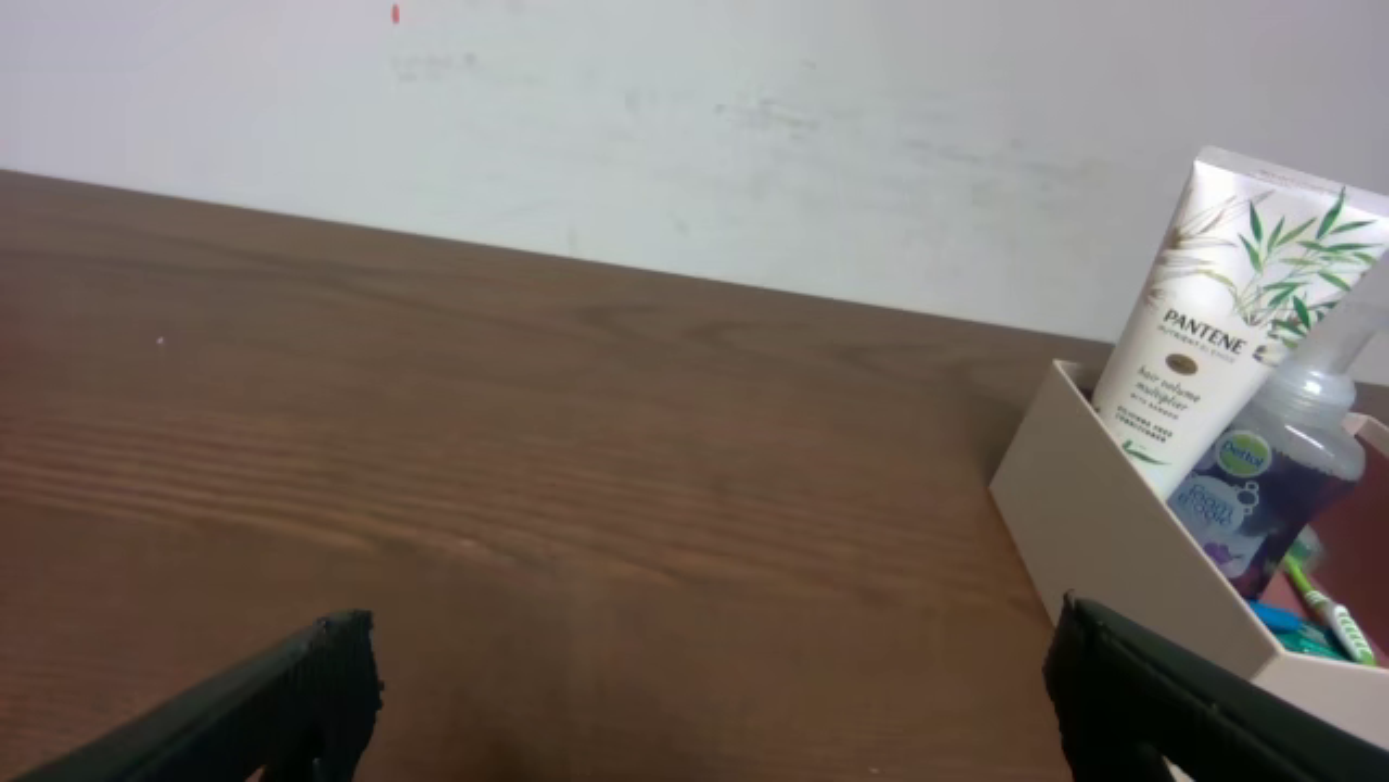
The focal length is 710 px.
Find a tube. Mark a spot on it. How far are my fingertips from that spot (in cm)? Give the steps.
Where the fingertips would meet: at (693, 642), depth ≈ 9.5 cm
Tube: at (1275, 242), depth ≈ 28.2 cm
Ahead = object depth − fingertip depth = 28.2 − 9.5 = 18.7 cm
Right of the fingertips ≈ 23.3 cm
Down from the fingertips ≈ -9.4 cm
Distance = √(ahead² + right² + down²) = √(18.7² + 23.3² + (-9.4)²) = 31.3 cm
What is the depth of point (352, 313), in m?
0.47
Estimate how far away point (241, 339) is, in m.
0.42
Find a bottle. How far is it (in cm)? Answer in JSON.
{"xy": [1281, 465], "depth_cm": 33.2}
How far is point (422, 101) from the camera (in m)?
0.54
